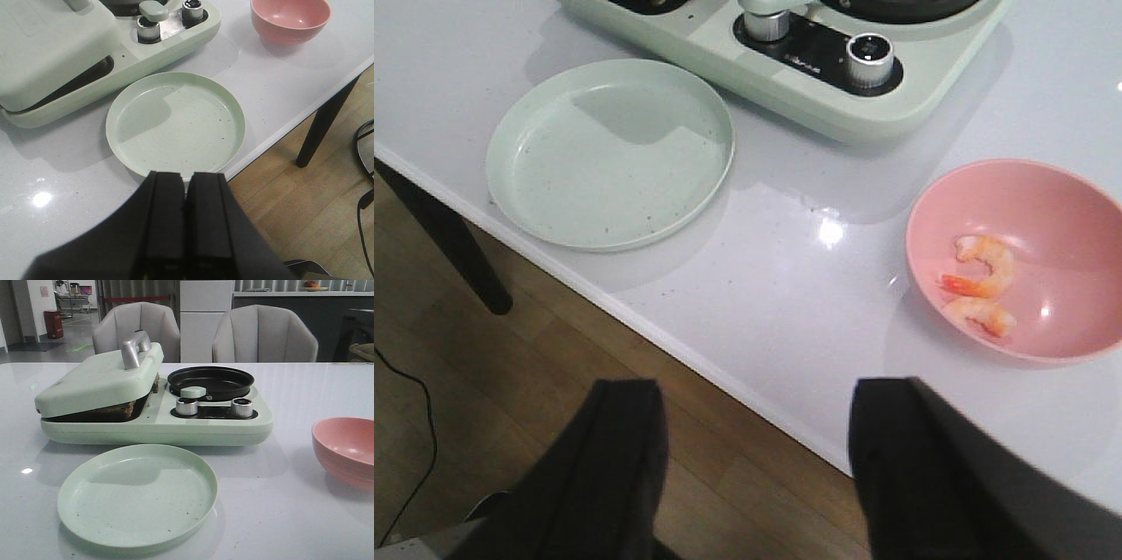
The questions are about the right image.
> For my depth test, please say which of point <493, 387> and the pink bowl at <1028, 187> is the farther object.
Point <493, 387> is the farther one.
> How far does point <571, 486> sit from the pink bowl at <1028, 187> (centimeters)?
Somewhere around 35.6 centimeters.
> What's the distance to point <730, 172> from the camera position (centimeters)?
Point <730, 172> sits about 43.8 centimeters away.
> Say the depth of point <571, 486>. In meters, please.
Point <571, 486> sits about 0.081 meters away.
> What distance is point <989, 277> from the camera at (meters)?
0.369 meters, roughly.
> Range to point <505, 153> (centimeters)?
44.5 centimeters, roughly.
